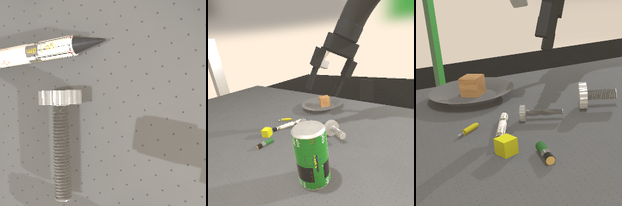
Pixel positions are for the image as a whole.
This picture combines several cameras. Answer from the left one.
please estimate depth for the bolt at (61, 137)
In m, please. Estimated at 0.190 metres.
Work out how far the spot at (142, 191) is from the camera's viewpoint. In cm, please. Roughly 19.3 centimetres.
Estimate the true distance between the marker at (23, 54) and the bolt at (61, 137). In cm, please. Around 6.5 centimetres.
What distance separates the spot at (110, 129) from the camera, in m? Close to 0.198 metres.
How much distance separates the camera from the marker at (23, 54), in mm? 202 millimetres or so.
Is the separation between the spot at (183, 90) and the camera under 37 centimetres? Yes.
